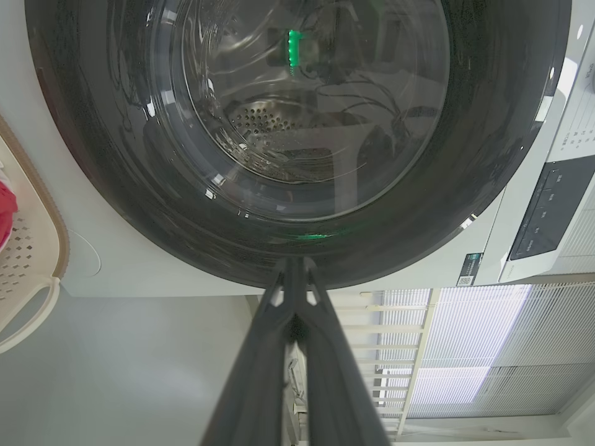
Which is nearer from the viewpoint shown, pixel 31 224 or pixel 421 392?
pixel 31 224

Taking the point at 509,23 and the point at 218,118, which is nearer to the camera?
the point at 509,23

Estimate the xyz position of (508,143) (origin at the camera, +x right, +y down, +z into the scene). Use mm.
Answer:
(208, -78, 293)

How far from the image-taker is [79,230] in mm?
440

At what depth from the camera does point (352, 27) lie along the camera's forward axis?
0.313 m

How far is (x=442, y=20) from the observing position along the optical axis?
10.99 inches

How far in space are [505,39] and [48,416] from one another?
0.830m

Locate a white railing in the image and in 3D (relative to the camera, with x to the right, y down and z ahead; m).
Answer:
[393,347], at (0.621, 0.803, 1.886)

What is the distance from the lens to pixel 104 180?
0.342m

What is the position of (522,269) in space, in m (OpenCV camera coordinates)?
(0.357, 0.074, 0.465)

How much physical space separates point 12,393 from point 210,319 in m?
0.802

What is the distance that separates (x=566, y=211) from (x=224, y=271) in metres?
0.484

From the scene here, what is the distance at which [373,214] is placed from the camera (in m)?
0.373

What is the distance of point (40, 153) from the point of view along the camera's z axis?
37.0cm

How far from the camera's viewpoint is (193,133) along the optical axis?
1.219 ft

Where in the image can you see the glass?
(307,93)

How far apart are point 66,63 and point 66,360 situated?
0.538 meters

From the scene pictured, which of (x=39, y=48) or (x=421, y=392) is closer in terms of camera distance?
(x=39, y=48)

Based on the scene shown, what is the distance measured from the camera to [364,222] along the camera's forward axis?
0.377m
